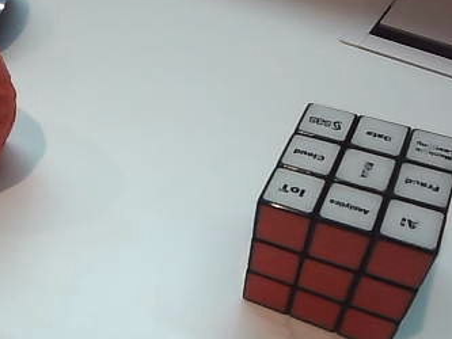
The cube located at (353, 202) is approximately six centimetres in width.
